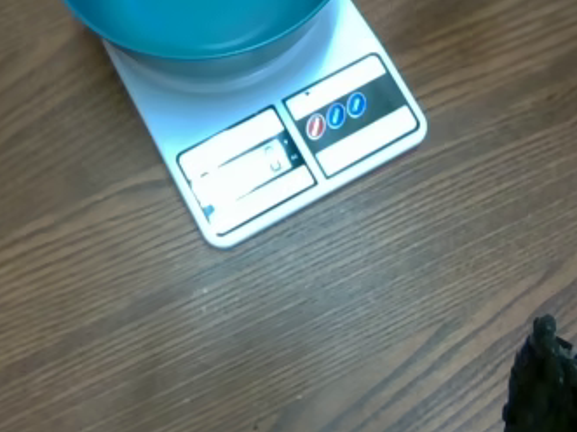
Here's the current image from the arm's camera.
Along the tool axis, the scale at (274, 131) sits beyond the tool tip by 0.246 m.
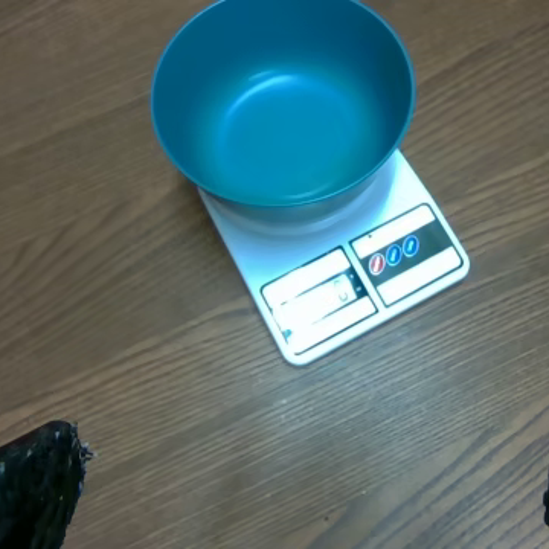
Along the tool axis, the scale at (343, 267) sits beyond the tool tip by 0.256 m.
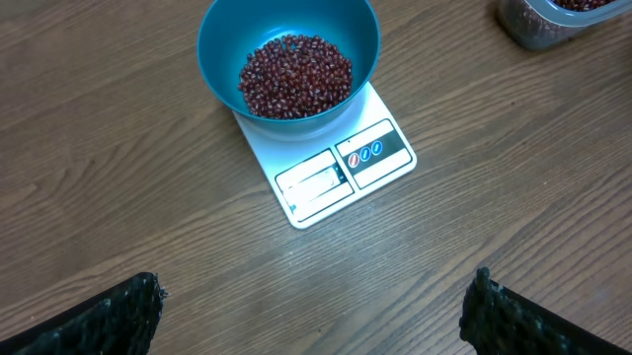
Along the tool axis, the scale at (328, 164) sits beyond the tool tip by 0.245 m.
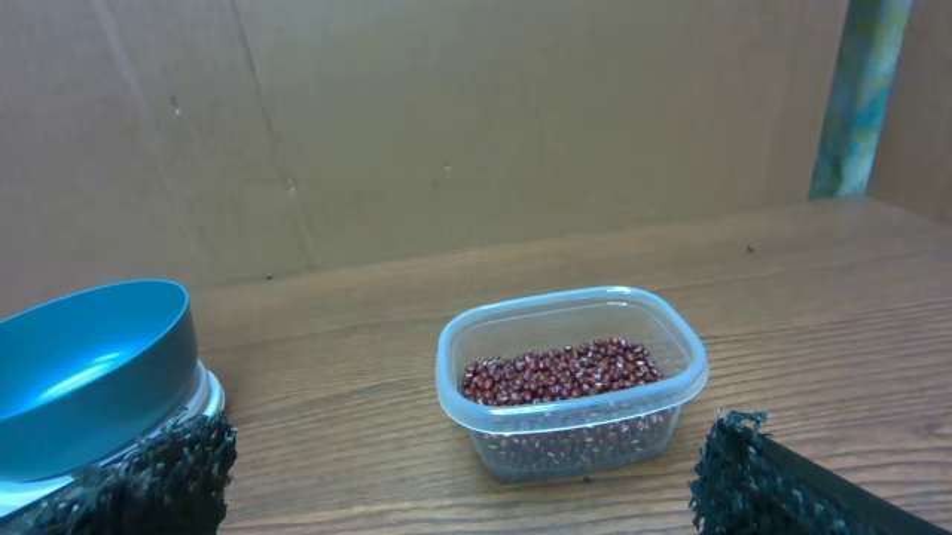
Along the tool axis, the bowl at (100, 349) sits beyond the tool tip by 0.260 m.
